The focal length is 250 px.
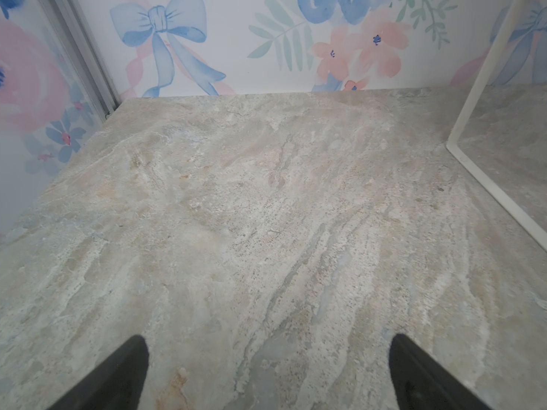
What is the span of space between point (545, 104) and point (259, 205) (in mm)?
425

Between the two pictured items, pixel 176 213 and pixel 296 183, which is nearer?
pixel 176 213

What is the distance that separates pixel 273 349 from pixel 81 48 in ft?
1.561

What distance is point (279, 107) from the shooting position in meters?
0.376

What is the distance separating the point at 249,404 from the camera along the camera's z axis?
141mm

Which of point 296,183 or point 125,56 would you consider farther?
point 125,56

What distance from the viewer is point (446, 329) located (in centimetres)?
16.5

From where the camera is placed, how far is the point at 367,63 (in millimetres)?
411

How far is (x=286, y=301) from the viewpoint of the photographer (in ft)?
0.593

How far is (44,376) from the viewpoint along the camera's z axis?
0.152 meters

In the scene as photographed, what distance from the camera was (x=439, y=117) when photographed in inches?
13.36

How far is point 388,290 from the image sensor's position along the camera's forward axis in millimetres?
184

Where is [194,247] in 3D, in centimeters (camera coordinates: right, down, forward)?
(-6.8, 3.4, 21.5)

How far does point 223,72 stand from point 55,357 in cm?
40.1

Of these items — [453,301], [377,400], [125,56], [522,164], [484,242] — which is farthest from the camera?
[125,56]

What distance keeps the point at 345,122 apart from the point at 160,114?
270mm

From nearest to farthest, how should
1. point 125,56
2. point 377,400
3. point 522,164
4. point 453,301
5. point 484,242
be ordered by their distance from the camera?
1. point 377,400
2. point 453,301
3. point 484,242
4. point 522,164
5. point 125,56

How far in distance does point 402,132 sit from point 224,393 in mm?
323

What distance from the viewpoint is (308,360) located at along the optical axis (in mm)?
155

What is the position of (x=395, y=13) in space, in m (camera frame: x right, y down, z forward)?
(0.178, -0.263, 0.368)

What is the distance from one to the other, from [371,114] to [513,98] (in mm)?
210

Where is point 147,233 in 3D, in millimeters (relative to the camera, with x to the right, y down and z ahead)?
(-114, 24, 226)

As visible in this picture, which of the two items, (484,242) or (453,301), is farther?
(484,242)
